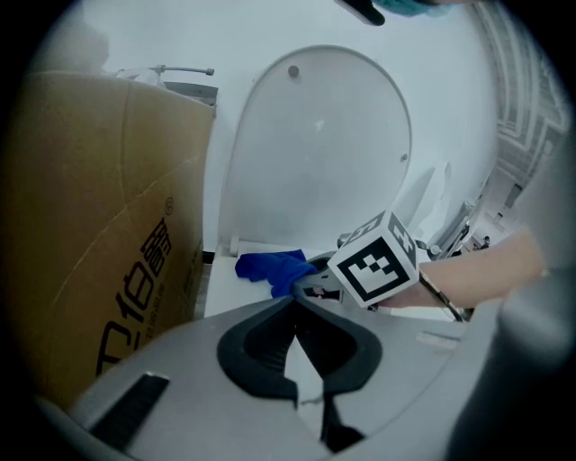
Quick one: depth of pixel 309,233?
29.9 cm, roughly.
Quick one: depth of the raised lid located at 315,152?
19.9 cm, roughly.
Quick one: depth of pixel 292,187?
22.6 cm, roughly.
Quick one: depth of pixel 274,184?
21.4 cm, roughly.
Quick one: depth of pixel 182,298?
30.2 cm, roughly.
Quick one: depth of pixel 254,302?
20.0 cm, roughly.
